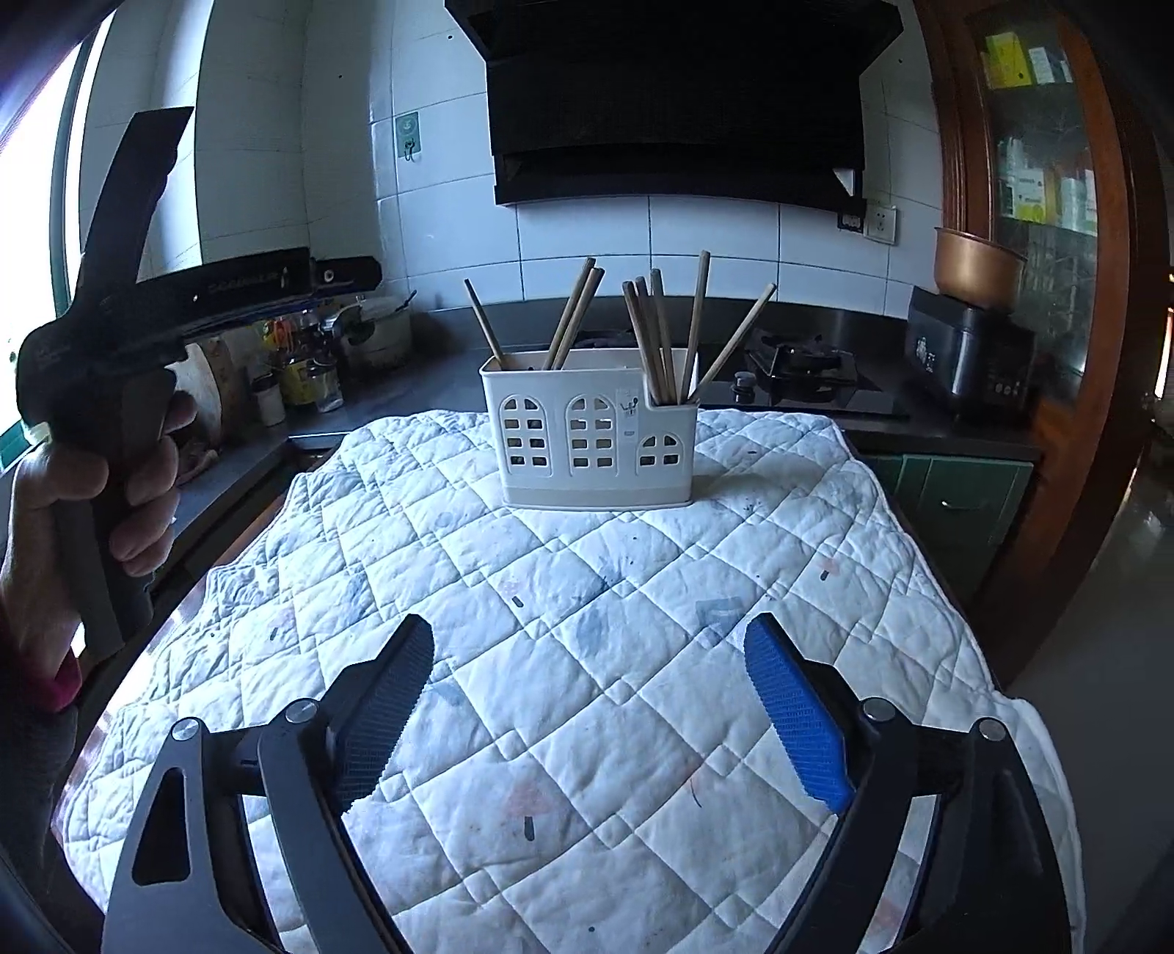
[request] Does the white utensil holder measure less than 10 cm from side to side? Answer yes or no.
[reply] no
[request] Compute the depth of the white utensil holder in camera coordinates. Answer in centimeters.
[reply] Approximately 40.4 cm.
